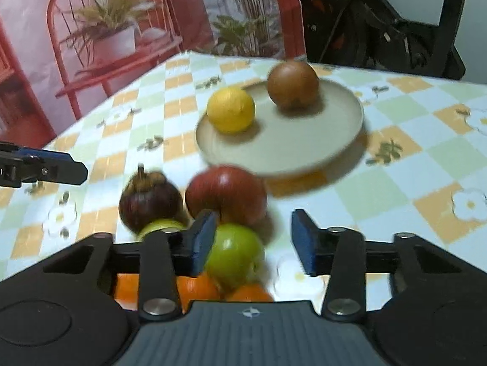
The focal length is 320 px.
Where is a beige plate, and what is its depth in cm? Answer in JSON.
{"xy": [282, 145], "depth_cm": 34.4}
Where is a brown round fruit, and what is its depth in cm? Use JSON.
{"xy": [291, 82], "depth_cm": 36.6}
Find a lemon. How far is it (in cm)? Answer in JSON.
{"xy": [231, 107], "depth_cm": 34.9}
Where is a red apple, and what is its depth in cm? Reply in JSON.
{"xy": [228, 191], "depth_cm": 23.5}
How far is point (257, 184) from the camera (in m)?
0.25
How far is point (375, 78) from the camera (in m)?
0.43
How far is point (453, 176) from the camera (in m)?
0.25
